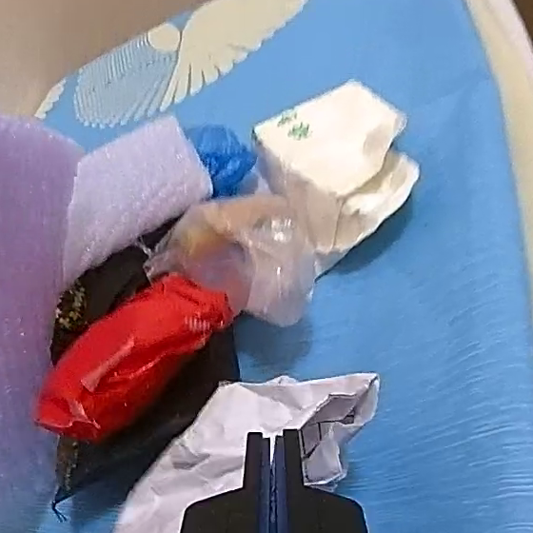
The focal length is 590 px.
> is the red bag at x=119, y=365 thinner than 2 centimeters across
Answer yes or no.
no
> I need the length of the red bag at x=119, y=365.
approximately 6.9 centimeters
